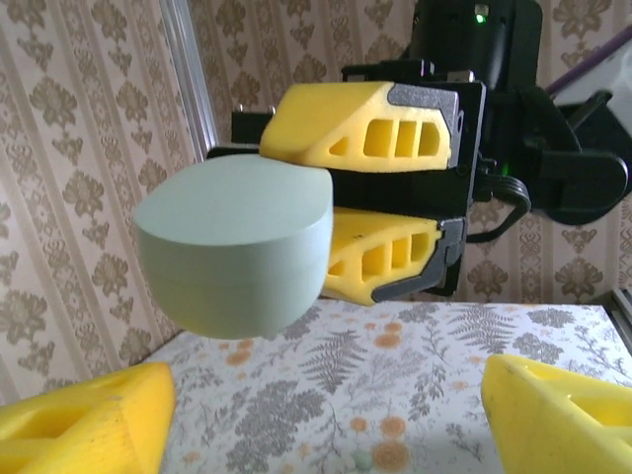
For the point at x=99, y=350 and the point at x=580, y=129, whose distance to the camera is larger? point at x=99, y=350
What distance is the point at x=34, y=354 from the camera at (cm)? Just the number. 51.8
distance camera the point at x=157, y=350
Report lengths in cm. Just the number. 70.5
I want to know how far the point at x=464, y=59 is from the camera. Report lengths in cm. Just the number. 20.5
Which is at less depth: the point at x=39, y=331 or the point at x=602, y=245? point at x=39, y=331
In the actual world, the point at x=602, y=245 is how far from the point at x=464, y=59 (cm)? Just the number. 55.7
